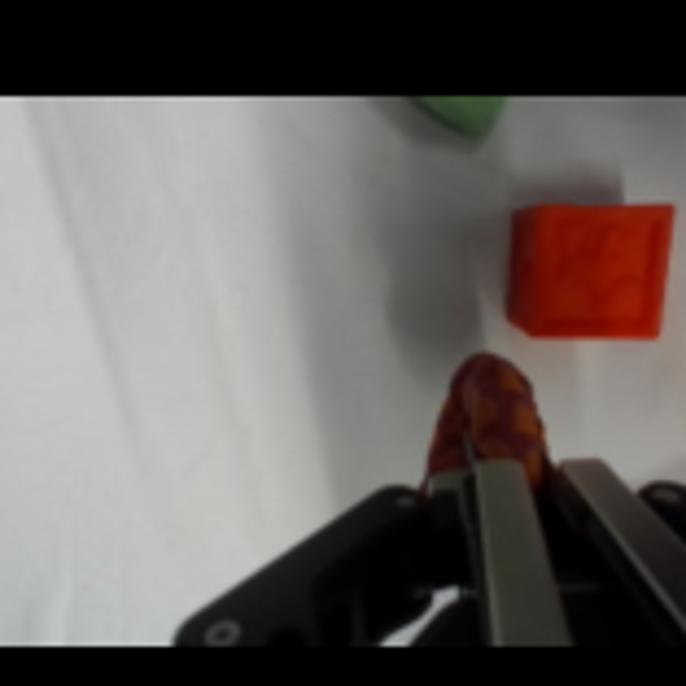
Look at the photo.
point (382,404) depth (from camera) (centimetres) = 29
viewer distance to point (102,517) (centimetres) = 32
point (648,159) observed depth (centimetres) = 25
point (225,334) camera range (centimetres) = 29
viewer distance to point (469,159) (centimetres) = 26
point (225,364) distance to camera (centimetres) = 29
